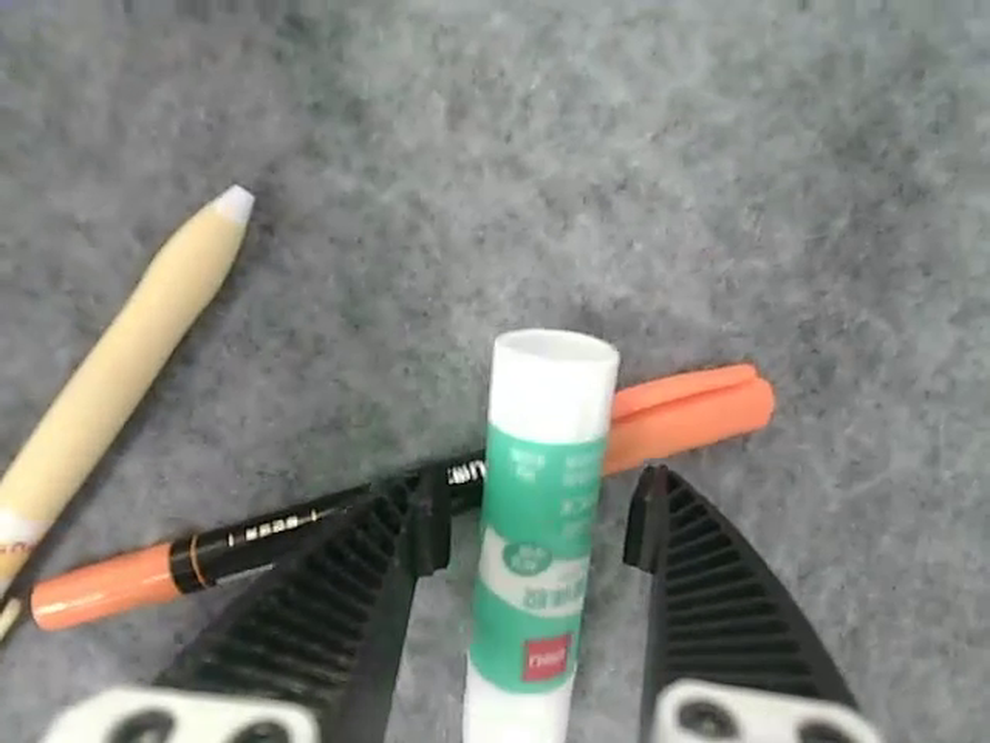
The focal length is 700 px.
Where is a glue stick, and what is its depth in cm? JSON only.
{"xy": [537, 542], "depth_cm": 12.2}
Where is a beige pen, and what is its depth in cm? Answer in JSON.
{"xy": [132, 350], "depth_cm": 12.8}
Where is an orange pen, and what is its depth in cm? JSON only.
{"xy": [681, 409], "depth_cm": 14.0}
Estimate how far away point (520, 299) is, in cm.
14.5
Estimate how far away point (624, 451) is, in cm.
13.9
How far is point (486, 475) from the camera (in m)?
0.128
